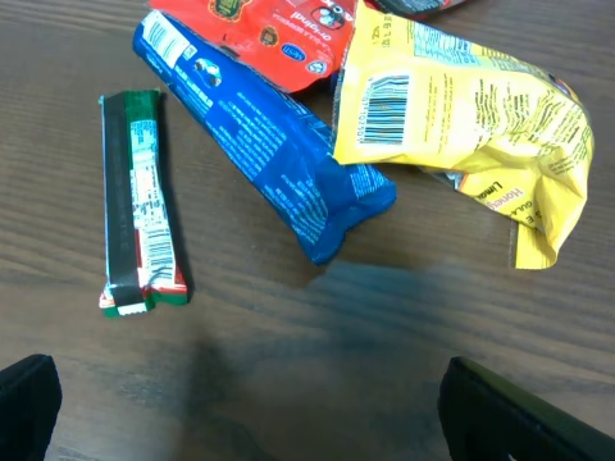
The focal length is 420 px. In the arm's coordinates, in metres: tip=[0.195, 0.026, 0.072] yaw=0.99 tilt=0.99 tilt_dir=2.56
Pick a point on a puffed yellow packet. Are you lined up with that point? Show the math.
Puffed yellow packet: pixel (452, 109)
Going straight down, the gripper lands at: (243, 421)
Error right in the picture: about 0.089 m
Error up in the picture: about 0.117 m
Picture right, in the arm's axes = (cos(yaw), sin(yaw)) = (cos(0.99), sin(0.99)) = (0.549, 0.836)
Picture up, in the arm's axes = (-sin(yaw), cos(yaw)) = (-0.836, 0.549)
Move = error right * picture right + error up * picture up = 0.089 * (0.549, 0.836) + 0.117 * (-0.836, 0.549) = (-0.049, 0.139) m
Target = tip + move = (0.195, 0.026) + (-0.049, 0.139) = (0.146, 0.165) m
Length of the move = sqrt((-0.049)^2 + 0.139^2) = 0.147 m
Lined up (within 0.02 m)? 0.147 >= 0.02, so no
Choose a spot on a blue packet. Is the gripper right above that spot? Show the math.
Blue packet: pixel (324, 196)
Going straight down, the gripper lands at: (243, 421)
Error right in the picture: about 0.036 m
Error up in the picture: about 0.089 m
Picture right, in the arm's axes = (cos(yaw), sin(yaw)) = (cos(0.99), sin(0.99)) = (0.549, 0.836)
Picture up, in the arm's axes = (-sin(yaw), cos(yaw)) = (-0.836, 0.549)
Move = error right * picture right + error up * picture up = 0.036 * (0.549, 0.836) + 0.089 * (-0.836, 0.549) = (-0.055, 0.079) m
Target = tip + move = (0.195, 0.026) + (-0.055, 0.079) = (0.140, 0.105) m
Length of the move = sqrt((-0.055)^2 + 0.079^2) = 0.096 m
Lined up (within 0.02 m)? 0.096 >= 0.02, so no
